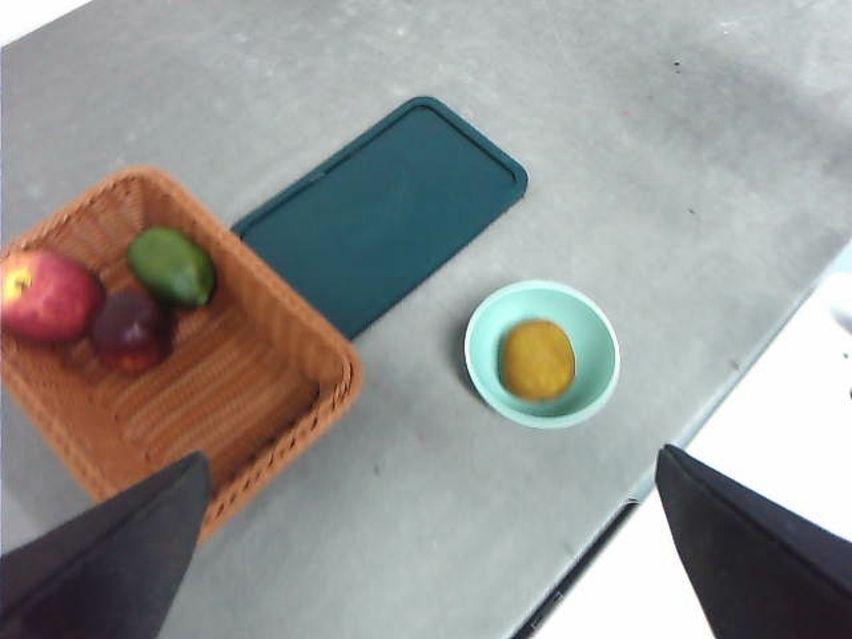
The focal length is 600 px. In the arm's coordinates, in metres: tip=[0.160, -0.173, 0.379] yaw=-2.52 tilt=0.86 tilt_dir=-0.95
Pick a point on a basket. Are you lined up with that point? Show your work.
Basket: at (268, 401)
Going straight down, the gripper lands at: (441, 603)
Error right in the picture ≈ -0.139 m
Error up in the picture ≈ 0.149 m
Picture right, in the arm's axes = (cos(yaw), sin(yaw)) = (cos(-2.52), sin(-2.52)) = (-0.813, -0.582)
Picture up, in the arm's axes = (-sin(yaw), cos(yaw)) = (0.582, -0.813)
Move = error right · picture right + error up · picture up = -0.139 · (-0.813, -0.582) + 0.149 · (0.582, -0.813) = (0.200, -0.040) m
New position = tip + move = (0.160, -0.173) + (0.200, -0.040) = (0.360, -0.213) m
Length of the move = √(0.200² + (-0.040)²) = 0.204 m
Lined up (within 0.02 m)? 0.204 ≥ 0.02, so no
